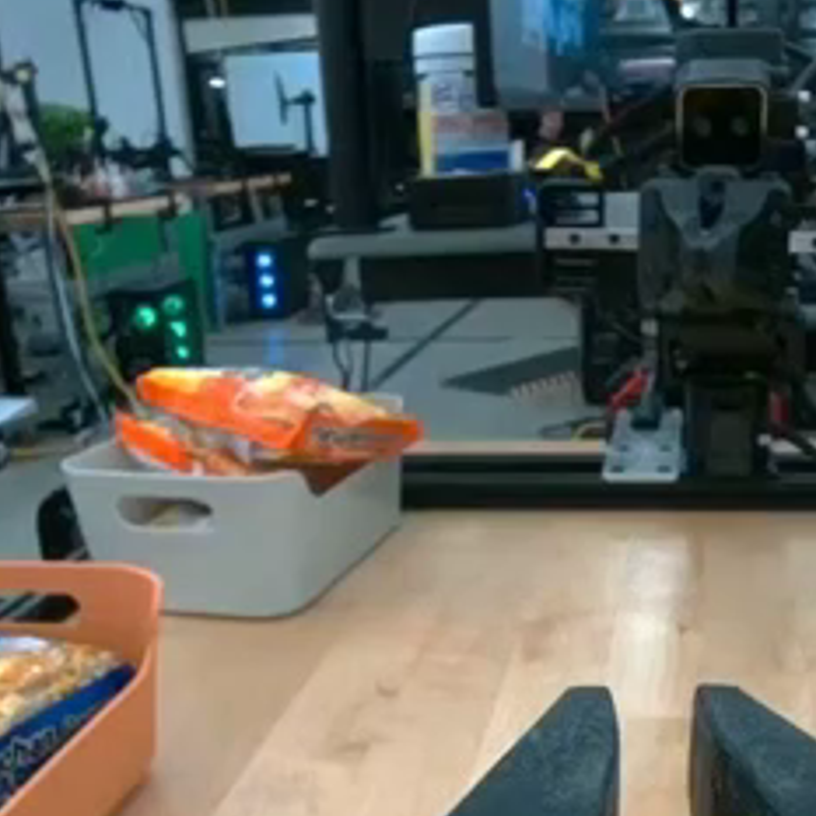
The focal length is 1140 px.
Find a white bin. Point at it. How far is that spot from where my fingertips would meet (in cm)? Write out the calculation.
Where the fingertips would meet: at (656, 755), depth ≈ 11.0 cm
White bin: at (257, 544), depth ≈ 59.2 cm
Forward = object depth − fingertip depth = 59.2 − 11.0 = 48.2 cm
Right of the fingertips ≈ -16.3 cm
Down from the fingertips ≈ -2.5 cm
Total distance = √(forward² + right² + down²) = √(48.2² + (-16.3)² + (-2.5)²) = 50.9 cm
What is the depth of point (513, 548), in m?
0.701
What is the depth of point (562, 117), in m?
1.003
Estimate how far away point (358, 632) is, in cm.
59.0
